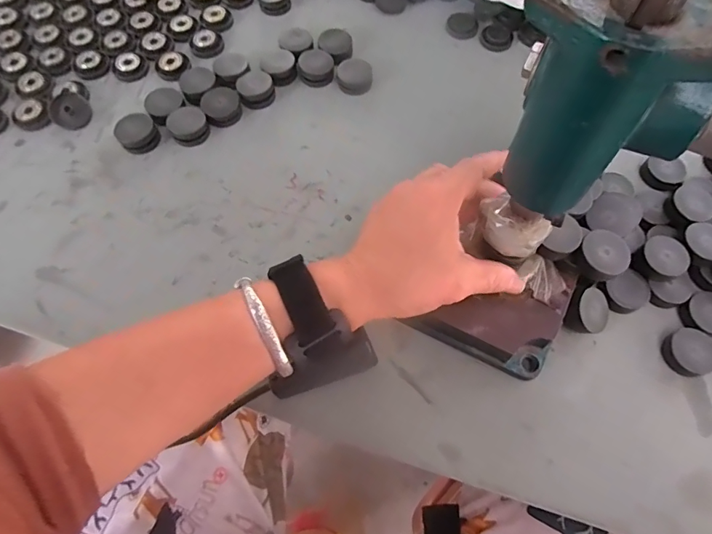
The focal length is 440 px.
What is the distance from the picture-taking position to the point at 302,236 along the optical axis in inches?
14.28

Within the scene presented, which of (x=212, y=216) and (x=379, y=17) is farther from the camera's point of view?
(x=379, y=17)

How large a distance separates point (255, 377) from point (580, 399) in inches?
8.72

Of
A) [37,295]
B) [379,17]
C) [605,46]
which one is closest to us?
[605,46]

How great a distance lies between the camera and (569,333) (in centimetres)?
31.8

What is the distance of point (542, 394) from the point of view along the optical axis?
11.91 inches

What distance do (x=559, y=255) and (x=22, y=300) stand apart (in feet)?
1.290

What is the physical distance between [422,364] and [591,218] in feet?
0.532

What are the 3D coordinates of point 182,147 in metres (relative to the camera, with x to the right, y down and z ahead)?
(-0.155, -0.107, 0.404)

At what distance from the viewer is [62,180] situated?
392 mm

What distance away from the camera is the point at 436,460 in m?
0.288

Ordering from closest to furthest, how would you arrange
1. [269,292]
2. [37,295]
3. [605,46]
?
[605,46], [269,292], [37,295]

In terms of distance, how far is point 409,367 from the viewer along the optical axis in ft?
1.025

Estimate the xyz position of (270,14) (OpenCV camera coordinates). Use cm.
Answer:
(-8.9, -26.6, 46.9)

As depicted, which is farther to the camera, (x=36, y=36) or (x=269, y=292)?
(x=36, y=36)

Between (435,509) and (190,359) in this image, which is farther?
(435,509)

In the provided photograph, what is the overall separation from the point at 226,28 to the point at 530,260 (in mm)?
387

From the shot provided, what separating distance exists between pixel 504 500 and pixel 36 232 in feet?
1.418

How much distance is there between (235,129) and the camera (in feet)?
1.341

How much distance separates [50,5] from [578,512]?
654 mm

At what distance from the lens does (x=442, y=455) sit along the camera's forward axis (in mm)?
288

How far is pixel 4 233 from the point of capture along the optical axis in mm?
371

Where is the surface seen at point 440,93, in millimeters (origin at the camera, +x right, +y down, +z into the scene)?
(83, -169, 424)
